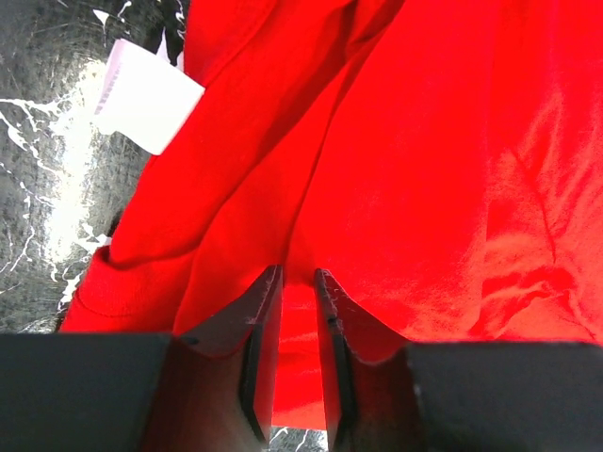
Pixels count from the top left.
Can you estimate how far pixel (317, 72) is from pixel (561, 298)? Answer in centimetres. 20.8 centimetres.
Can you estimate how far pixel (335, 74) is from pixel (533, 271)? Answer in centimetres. 16.6 centimetres.
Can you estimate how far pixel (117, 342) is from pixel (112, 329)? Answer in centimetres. 12.3 centimetres.
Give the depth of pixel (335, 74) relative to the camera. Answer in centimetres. 13.1 centimetres.
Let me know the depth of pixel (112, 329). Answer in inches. 5.5 inches.
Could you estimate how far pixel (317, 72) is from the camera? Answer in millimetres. 130 millimetres.
